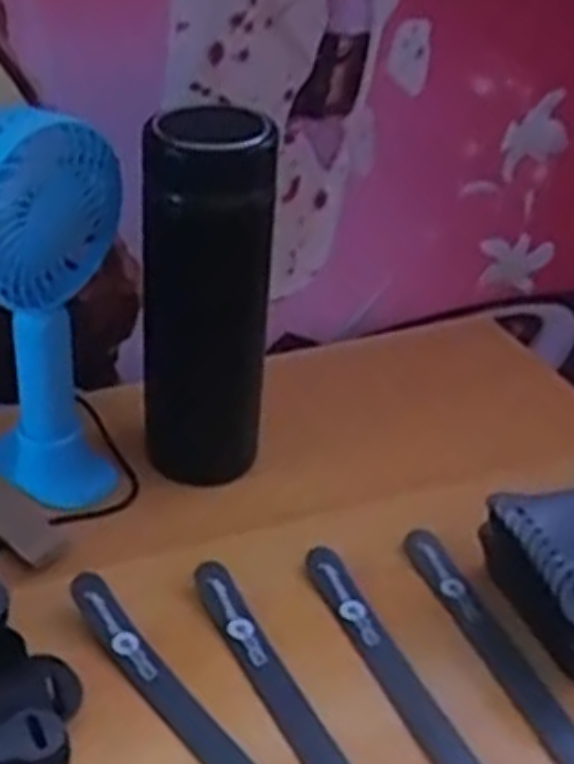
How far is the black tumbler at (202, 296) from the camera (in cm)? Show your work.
Endpoints: (210, 106), (210, 486)
Actual size ≈ 21.5 cm
Apparent size = 486 - 106 = 380 px
Focal length ≈ 1090 px
Depth = focal length * actual size / apparent size = 1090 * 21.5 / 380 = 61.7 cm
